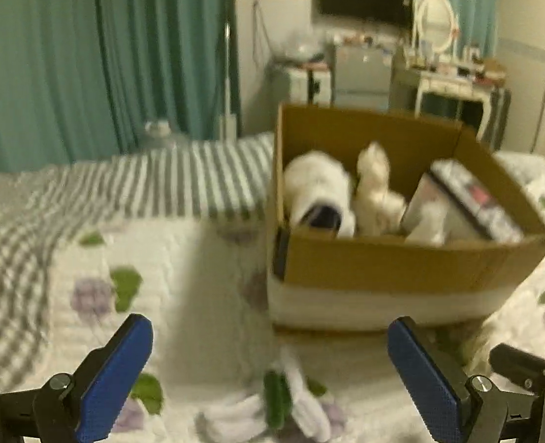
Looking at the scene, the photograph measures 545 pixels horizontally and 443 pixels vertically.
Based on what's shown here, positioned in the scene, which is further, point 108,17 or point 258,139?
point 108,17

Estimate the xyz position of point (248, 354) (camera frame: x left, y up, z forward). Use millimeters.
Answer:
(18, -98, 209)

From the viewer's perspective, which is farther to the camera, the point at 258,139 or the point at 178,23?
the point at 178,23

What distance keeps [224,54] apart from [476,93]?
5.937 feet

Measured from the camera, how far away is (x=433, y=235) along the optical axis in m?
0.221

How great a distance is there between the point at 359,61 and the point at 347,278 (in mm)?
1790

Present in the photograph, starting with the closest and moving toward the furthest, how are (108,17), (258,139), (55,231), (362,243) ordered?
(362,243) < (55,231) < (258,139) < (108,17)

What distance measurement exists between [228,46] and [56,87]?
1133mm

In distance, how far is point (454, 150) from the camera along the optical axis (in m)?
0.302

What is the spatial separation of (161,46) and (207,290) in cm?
199.5

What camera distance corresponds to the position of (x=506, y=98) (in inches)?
68.83

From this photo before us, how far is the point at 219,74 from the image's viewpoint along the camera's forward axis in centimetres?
186.8

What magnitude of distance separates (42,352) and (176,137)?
4.580ft

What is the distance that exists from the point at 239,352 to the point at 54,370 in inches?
6.19

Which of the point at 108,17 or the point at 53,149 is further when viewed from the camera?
the point at 108,17

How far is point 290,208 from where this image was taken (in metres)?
0.257

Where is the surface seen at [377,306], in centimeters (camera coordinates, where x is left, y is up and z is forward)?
(-6.6, -5.3, 17.9)

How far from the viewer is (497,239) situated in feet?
0.593

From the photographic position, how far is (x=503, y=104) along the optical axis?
1.768m

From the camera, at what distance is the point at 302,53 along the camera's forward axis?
1.560m

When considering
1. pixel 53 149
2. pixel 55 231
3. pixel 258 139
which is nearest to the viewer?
pixel 55 231

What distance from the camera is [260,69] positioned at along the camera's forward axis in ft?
6.117

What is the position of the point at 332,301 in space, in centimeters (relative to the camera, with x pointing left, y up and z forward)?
(-3.6, -4.8, 17.6)
